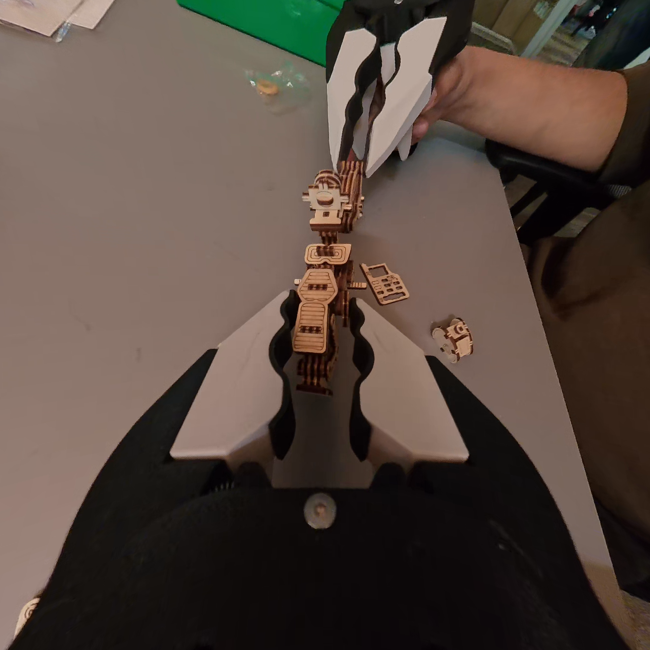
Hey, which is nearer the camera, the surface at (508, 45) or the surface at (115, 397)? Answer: surface at (115, 397)
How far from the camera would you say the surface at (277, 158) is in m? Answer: 0.240
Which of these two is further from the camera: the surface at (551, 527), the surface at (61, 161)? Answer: surface at (61, 161)
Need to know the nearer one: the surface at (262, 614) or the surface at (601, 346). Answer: surface at (262, 614)
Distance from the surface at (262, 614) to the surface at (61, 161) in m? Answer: 0.267
